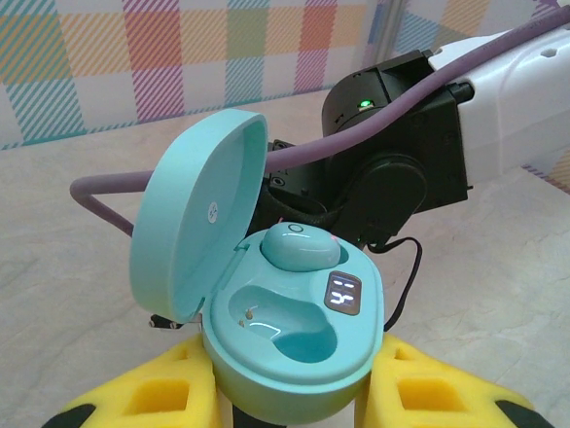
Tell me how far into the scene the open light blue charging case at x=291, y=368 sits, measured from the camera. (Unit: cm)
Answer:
6.9
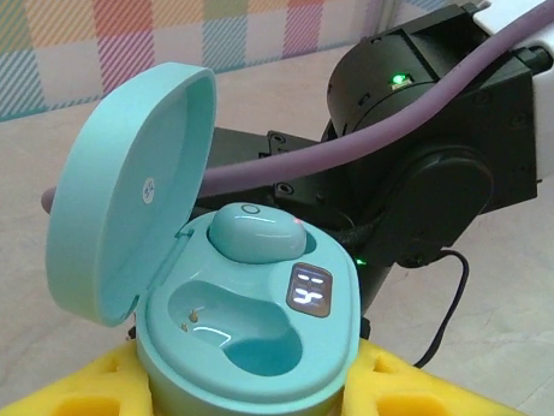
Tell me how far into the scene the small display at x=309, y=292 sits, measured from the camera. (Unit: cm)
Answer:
9.3
